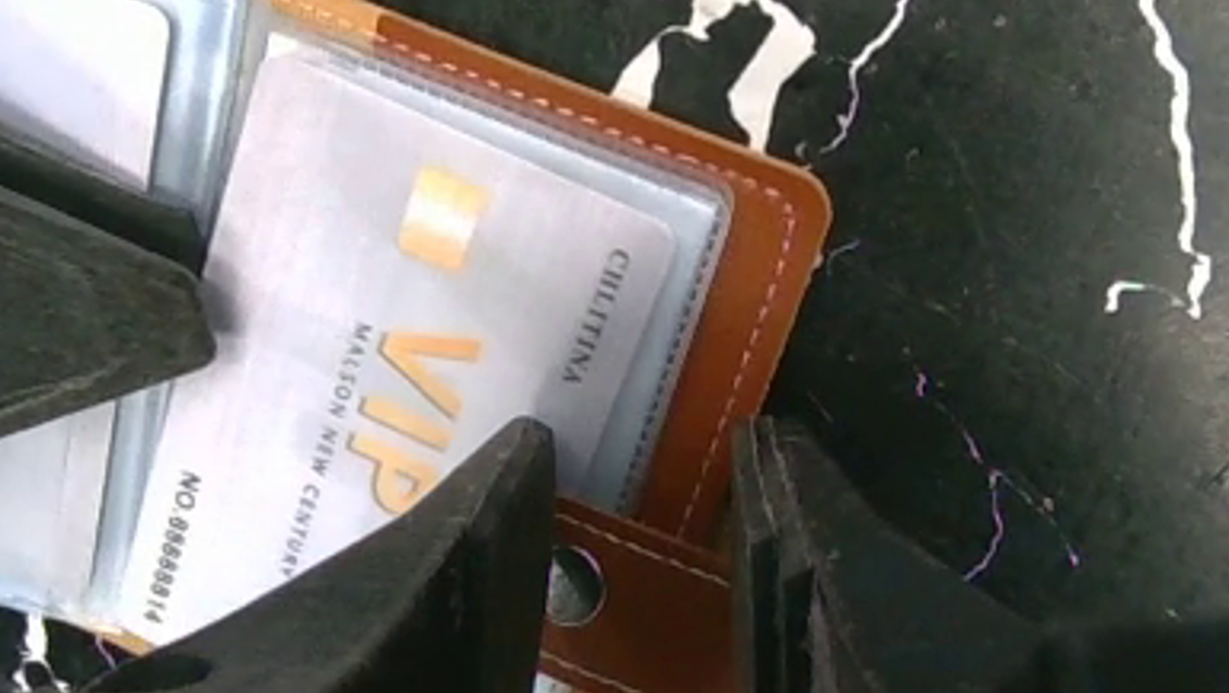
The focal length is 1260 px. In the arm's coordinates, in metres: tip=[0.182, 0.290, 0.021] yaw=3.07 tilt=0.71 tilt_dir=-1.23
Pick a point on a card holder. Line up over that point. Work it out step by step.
Card holder: pixel (652, 653)
Spot straight below the gripper: (643, 436)
Error right in the picture ≈ 0.001 m
Error up in the picture ≈ -0.028 m
Picture right, in the arm's axes = (cos(yaw), sin(yaw)) = (cos(3.07), sin(3.07)) = (-0.997, 0.072)
Picture up, in the arm's axes = (-sin(yaw), cos(yaw)) = (-0.072, -0.997)
Move = error right × picture right + error up × picture up = 0.001 × (-0.997, 0.072) + (-0.028) × (-0.072, -0.997) = (0.001, 0.028) m
Goal = tip + move = (0.182, 0.290) + (0.001, 0.028) = (0.183, 0.318) m
Distance to move = √(0.001² + 0.028²) = 0.028 m
Already lined up (within 0.02 m)? 0.028 ≥ 0.02, so no
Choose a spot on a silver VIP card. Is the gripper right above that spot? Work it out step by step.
Silver VIP card: pixel (419, 289)
Spot straight below the gripper: (643, 436)
Error right in the picture ≈ -0.027 m
Error up in the picture ≈ 0.017 m
Picture right, in the arm's axes = (cos(yaw), sin(yaw)) = (cos(3.07), sin(3.07)) = (-0.997, 0.072)
Picture up, in the arm's axes = (-sin(yaw), cos(yaw)) = (-0.072, -0.997)
Move = error right × picture right + error up × picture up = -0.027 × (-0.997, 0.072) + 0.017 × (-0.072, -0.997) = (0.026, -0.019) m
Goal = tip + move = (0.182, 0.290) + (0.026, -0.019) = (0.208, 0.271) m
Distance to move = √(0.026² + (-0.019)²) = 0.032 m
Lined up (within 0.02 m)? 0.032 ≥ 0.02, so no
